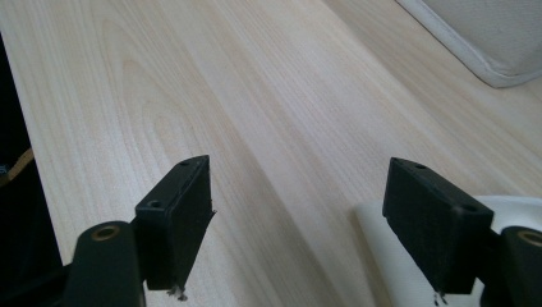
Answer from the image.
Say the depth of point column 372, row 41. (in mm) Answer in a sentence. Answer: Point column 372, row 41 appears at a camera distance of 169 millimeters.
Say the depth of point column 116, row 131. (in mm) Answer in a sentence. Answer: Point column 116, row 131 appears at a camera distance of 160 millimeters.
Say the depth of point column 537, row 186. (in mm) Answer in a sentence. Answer: Point column 537, row 186 appears at a camera distance of 131 millimeters.
Say the depth of point column 381, row 228. (in mm) Answer in a sentence. Answer: Point column 381, row 228 appears at a camera distance of 127 millimeters.
Say the depth of point column 106, row 220. (in mm) Answer in a sentence. Answer: Point column 106, row 220 appears at a camera distance of 142 millimeters.
Say the depth of point column 309, row 228. (in mm) Answer in a sentence. Answer: Point column 309, row 228 appears at a camera distance of 133 millimeters.
Estimate depth: point column 439, row 150. (in mm) Answer in a sentence. Answer: From where the picture was taken, point column 439, row 150 is about 141 millimeters away.
What's the straight distance from point column 106, row 220 over to point column 439, row 150 in mm? Answer in a sentence. Answer: The segment joining point column 106, row 220 and point column 439, row 150 has a length of 174 millimeters.
